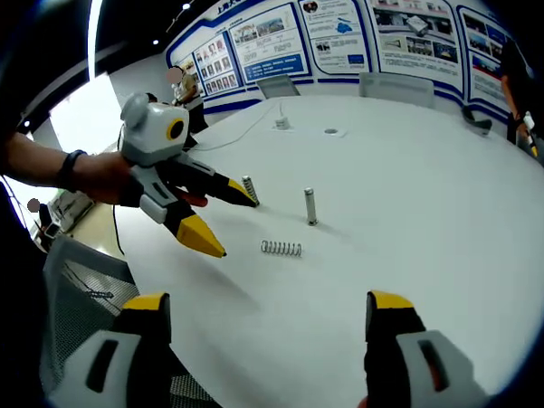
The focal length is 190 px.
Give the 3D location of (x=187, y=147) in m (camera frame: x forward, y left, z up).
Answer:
(0.705, 0.344, 0.235)

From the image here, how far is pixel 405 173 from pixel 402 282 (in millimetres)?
234

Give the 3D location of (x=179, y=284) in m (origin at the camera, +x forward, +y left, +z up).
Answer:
(0.235, 0.133, -0.116)

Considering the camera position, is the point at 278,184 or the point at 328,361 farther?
the point at 278,184

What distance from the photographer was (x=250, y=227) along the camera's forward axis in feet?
0.97

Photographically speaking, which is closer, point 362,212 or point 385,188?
point 362,212

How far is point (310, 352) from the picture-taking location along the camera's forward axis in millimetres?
142

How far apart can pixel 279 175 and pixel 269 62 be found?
253.9cm

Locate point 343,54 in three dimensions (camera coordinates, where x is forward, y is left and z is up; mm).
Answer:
(1498, -787, 1631)

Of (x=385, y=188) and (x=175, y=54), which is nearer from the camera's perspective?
(x=385, y=188)

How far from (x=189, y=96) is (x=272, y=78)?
1201 millimetres

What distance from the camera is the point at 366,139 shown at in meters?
0.44

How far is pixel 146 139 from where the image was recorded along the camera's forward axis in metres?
0.15

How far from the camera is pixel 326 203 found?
0.975 feet

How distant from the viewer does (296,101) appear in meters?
0.93

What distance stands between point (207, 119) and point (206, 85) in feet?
2.80

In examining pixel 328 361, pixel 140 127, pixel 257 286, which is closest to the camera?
pixel 328 361

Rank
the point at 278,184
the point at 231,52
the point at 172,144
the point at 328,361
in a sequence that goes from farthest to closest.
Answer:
the point at 231,52 → the point at 278,184 → the point at 172,144 → the point at 328,361

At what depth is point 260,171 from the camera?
42.1 cm

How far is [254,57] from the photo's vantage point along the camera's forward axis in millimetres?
2139

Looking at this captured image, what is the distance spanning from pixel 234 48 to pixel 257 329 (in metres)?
3.27

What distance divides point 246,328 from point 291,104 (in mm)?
982

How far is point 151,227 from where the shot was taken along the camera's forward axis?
359 millimetres
